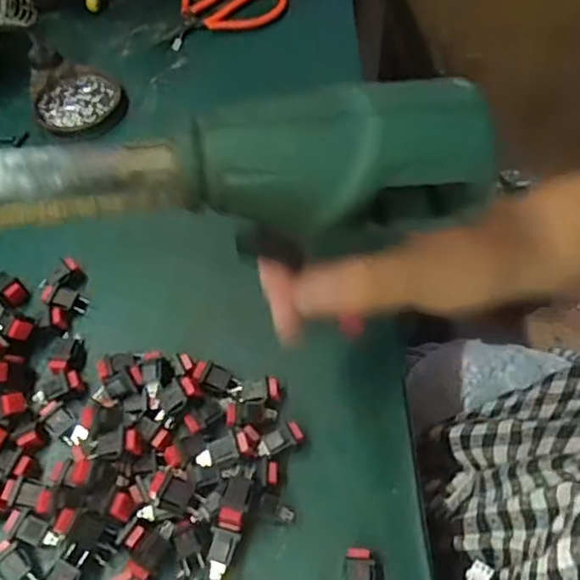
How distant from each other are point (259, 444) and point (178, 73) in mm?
296

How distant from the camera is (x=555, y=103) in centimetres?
93.4

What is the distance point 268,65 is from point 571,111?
669 millimetres

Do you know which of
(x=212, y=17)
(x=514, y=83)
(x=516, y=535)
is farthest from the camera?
(x=514, y=83)

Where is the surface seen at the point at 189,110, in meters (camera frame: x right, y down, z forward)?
(-0.073, -0.131, 0.438)

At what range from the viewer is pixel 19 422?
30.1cm

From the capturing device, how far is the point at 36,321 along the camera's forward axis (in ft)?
1.081

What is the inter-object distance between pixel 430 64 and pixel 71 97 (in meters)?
0.651

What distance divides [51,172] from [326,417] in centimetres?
19.5

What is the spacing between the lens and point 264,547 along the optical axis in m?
0.277

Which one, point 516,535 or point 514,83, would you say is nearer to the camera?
point 516,535

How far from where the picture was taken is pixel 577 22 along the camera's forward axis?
0.831 metres

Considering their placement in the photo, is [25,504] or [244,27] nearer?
[25,504]

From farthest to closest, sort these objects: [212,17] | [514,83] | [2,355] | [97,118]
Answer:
1. [514,83]
2. [212,17]
3. [97,118]
4. [2,355]

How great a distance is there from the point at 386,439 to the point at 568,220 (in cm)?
13.5

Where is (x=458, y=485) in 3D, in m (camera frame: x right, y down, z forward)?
(0.092, 0.107, 0.327)

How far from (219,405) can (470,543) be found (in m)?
0.145

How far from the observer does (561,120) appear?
3.136 ft

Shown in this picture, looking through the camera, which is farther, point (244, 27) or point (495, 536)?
point (244, 27)

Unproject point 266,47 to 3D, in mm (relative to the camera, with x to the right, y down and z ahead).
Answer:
(-18, -192, 475)

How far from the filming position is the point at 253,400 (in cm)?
30.5

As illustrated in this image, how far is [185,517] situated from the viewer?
0.273 meters

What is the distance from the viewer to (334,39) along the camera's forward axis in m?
0.496
